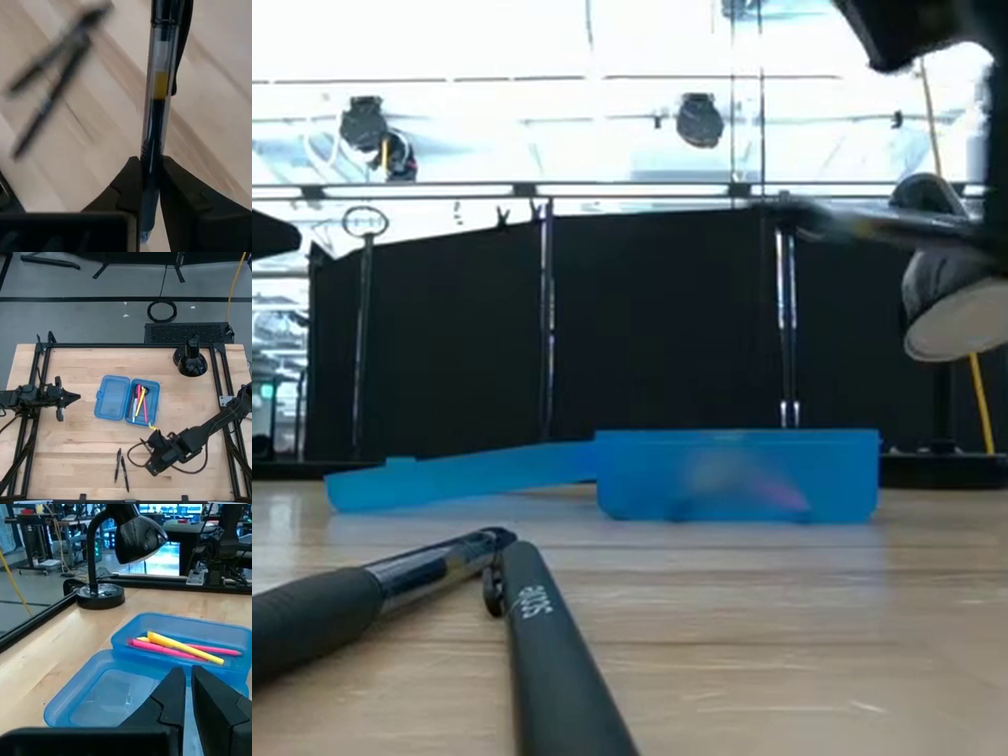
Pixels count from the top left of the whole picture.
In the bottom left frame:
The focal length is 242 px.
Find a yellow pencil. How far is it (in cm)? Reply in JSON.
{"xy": [184, 647], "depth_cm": 40.3}
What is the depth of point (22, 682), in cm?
35.9
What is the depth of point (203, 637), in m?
0.470
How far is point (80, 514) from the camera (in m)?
4.700
